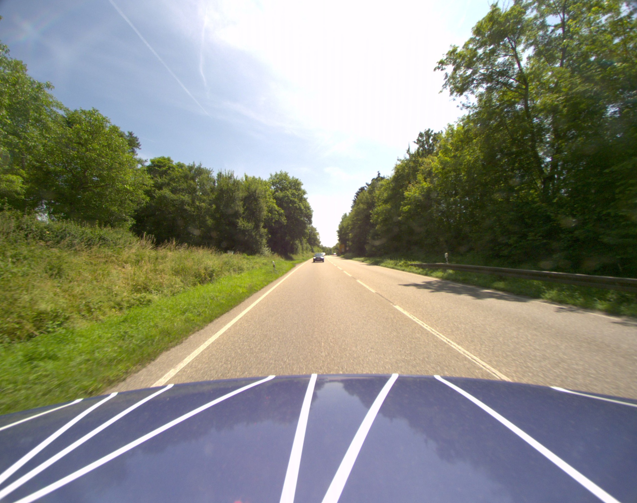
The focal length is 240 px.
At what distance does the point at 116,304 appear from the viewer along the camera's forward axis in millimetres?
6908

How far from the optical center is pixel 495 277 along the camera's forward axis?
9.62 metres

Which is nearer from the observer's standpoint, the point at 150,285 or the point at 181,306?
the point at 181,306

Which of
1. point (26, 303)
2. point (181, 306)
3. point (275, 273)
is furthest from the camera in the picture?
point (275, 273)

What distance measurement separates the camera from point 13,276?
5400mm

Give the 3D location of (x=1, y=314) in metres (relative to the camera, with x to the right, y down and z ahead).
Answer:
(-6.13, 1.22, 4.49)

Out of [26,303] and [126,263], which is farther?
[126,263]

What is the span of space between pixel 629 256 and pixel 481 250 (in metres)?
9.51

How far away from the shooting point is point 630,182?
757 centimetres

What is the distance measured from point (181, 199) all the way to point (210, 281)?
60.7ft

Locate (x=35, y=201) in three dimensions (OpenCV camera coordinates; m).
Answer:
(-34.03, -6.05, 28.21)

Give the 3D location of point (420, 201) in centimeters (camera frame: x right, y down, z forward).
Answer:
(1014, -499, 2414)

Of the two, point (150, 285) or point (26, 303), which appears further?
point (150, 285)

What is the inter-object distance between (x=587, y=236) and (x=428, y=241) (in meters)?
12.0

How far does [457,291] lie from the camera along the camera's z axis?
940cm

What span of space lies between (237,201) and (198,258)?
1903cm

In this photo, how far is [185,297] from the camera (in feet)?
27.2

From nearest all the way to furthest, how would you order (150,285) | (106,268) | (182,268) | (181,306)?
(181,306) < (106,268) < (150,285) < (182,268)

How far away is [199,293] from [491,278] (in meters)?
12.0

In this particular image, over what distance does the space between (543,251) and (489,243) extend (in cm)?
356

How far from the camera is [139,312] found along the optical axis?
7032mm

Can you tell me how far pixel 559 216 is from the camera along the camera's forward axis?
35.1 feet

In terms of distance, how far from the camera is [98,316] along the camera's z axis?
6.19m
